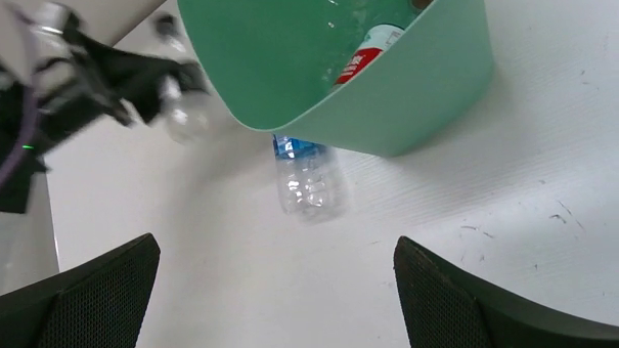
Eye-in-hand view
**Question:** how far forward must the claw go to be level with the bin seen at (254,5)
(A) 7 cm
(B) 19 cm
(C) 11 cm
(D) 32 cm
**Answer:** (D)

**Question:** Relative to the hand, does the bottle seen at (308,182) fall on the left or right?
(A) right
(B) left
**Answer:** (A)

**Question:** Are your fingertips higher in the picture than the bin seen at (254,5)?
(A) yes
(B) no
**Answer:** (B)

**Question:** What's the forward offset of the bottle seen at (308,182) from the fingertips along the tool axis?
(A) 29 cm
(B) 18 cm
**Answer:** (A)

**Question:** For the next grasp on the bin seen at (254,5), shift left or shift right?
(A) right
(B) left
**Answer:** (B)

